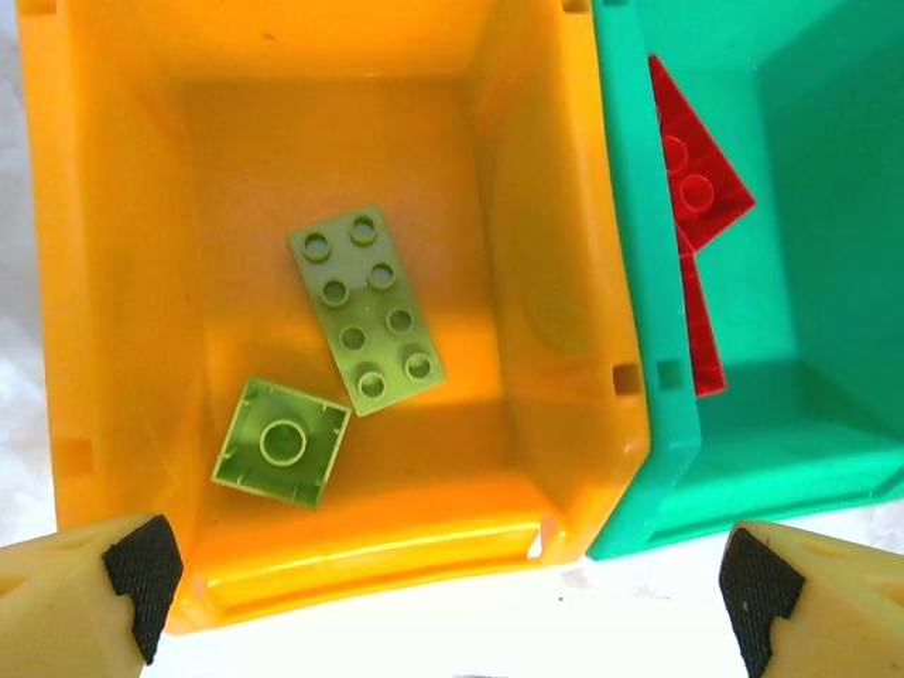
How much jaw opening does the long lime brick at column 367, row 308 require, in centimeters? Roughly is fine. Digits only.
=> 3
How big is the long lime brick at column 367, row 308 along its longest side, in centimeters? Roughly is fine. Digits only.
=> 6
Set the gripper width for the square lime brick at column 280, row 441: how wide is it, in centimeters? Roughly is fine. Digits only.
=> 3
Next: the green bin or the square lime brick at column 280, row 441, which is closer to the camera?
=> green bin
